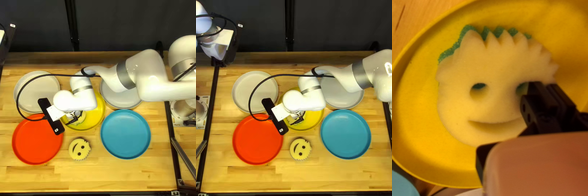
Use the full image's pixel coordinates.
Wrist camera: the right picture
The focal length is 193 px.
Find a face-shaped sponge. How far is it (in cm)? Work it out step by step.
Position in the image: (493, 105)
Opposite edges: (454, 137), (522, 33)
Size in pixels = sqrt((522 - 454)^2 + (137 - 33)^2) = 124 px
True size: about 9.8 cm
Distance = focal length * true size / size in pixels = 193 * 9.8 / 124 = 15.3 cm
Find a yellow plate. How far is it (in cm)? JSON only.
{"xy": [403, 119], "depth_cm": 19.7}
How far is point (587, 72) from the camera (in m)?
0.208
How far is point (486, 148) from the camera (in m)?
0.101
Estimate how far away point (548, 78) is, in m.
0.148
